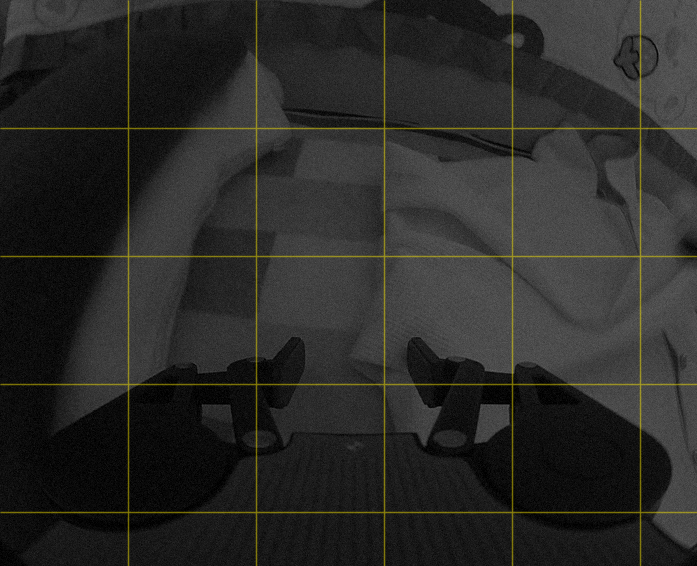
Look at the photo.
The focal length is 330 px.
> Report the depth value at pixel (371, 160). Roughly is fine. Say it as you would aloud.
Two hundred ninety-two millimetres
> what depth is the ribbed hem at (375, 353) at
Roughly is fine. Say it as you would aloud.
One hundred sixty-three millimetres
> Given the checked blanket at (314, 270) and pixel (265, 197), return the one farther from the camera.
Pixel (265, 197)
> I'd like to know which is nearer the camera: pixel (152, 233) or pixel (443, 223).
Pixel (152, 233)
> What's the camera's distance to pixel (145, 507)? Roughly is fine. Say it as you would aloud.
Thirty-six millimetres
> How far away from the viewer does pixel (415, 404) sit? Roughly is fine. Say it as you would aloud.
One hundred fifty-one millimetres
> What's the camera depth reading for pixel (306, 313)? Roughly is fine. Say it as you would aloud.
One hundred ninety-three millimetres
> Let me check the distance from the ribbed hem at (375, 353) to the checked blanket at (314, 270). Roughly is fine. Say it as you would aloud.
Seventy-five millimetres
